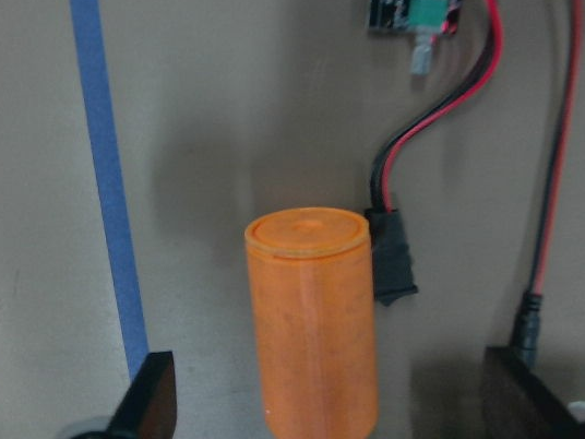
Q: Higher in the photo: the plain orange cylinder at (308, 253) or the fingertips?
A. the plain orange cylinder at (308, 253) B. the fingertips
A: A.
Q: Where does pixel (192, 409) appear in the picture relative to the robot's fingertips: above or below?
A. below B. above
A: A.
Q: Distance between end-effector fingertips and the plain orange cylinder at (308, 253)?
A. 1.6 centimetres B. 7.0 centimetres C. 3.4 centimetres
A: C.
